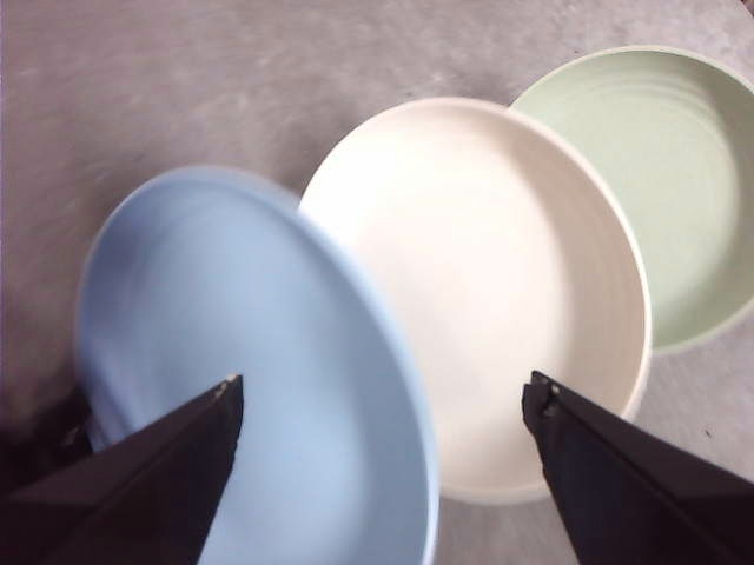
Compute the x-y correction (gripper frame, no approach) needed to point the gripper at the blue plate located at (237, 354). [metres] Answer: Left: 0.065 metres; down: 0.040 metres.
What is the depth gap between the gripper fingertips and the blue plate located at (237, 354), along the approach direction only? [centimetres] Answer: 9.4 centimetres.
